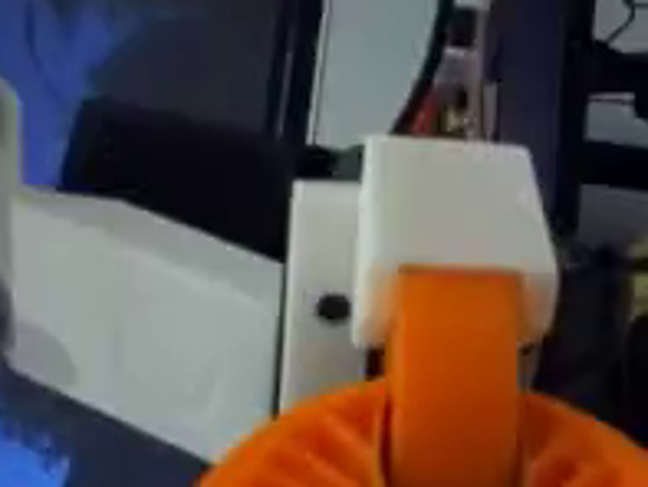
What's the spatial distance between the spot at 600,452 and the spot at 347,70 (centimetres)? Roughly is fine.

roughly 241 centimetres

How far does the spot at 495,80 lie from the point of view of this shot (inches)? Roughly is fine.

roughly 43 inches

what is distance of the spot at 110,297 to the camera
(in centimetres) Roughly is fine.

roughly 32 centimetres

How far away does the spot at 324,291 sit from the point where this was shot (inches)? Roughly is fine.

roughly 10 inches

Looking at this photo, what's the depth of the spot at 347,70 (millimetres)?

roughly 2553 millimetres

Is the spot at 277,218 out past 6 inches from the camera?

yes

